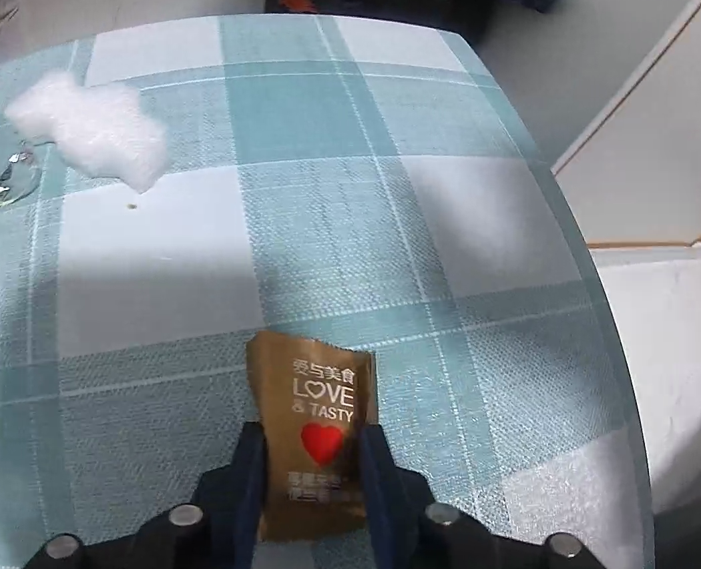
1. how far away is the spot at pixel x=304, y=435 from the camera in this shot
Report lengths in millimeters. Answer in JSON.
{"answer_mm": 107}
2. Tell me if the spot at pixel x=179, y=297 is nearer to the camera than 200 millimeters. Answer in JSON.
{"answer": true}
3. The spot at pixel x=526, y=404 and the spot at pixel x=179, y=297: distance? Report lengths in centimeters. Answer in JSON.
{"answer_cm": 13}
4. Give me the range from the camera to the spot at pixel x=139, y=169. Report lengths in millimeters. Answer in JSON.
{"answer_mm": 136}
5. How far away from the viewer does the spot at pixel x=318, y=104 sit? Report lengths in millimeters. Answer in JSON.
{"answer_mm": 183}
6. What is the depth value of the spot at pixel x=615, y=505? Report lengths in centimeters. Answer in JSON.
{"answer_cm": 13}
